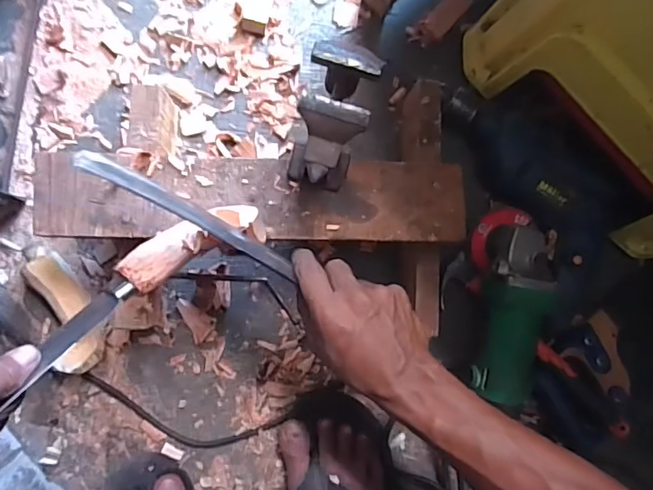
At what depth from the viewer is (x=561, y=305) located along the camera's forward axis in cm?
58.1

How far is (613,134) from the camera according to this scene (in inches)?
19.67

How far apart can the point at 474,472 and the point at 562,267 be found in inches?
11.87

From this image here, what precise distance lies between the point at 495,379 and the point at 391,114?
0.332 metres

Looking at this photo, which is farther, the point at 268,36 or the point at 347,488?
the point at 268,36

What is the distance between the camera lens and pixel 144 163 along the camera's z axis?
466mm

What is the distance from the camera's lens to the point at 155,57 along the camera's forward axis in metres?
0.584

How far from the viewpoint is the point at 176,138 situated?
0.577 meters

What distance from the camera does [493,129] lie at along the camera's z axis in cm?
56.9

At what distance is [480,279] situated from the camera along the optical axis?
0.576 metres

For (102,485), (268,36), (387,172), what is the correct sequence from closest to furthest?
(387,172)
(102,485)
(268,36)

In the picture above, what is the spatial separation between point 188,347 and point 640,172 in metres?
0.519

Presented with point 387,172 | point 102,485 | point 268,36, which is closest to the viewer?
point 387,172

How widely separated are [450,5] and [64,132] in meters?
0.486

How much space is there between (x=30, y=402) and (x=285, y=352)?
0.279m

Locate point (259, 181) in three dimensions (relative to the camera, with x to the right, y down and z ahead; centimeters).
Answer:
(-6.4, -6.1, 47.9)

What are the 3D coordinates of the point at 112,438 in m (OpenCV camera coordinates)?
(-0.235, 0.213, 0.547)

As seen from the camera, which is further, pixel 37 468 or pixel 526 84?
pixel 526 84

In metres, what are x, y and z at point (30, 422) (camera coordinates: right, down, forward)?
(-0.319, 0.191, 0.536)

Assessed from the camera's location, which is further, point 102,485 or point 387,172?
point 102,485

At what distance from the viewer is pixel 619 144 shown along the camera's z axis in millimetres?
500

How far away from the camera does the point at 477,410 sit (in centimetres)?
37.6
